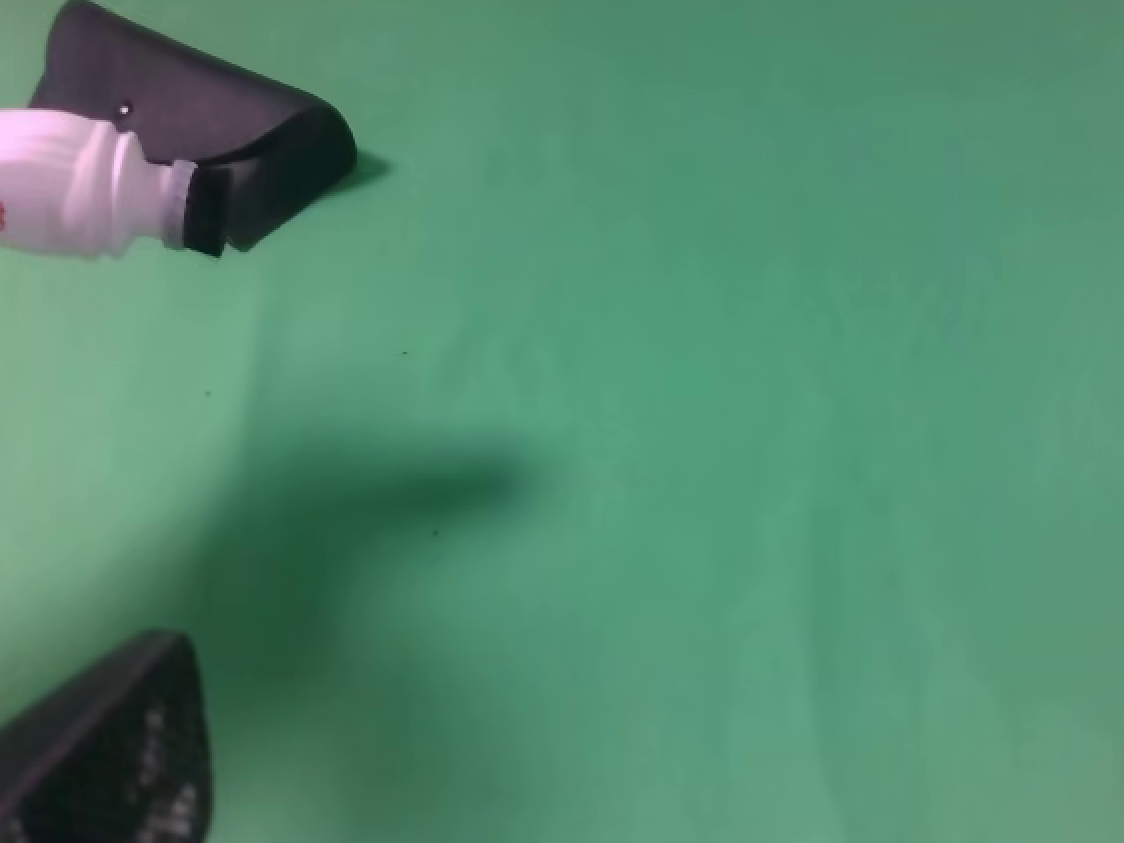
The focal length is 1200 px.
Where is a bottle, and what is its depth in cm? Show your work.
Location: (58, 208)
Endpoints: (103, 122), (103, 252)
Apparent span = 252 - 122 = 130 px
Actual span ≈ 3.6 cm
Depth = focal length × actual span / apparent span = 1200 × 3.6 / 130 = 33.2 cm
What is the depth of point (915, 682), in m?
0.367
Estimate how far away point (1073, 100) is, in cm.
53.5
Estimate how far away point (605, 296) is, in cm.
48.9
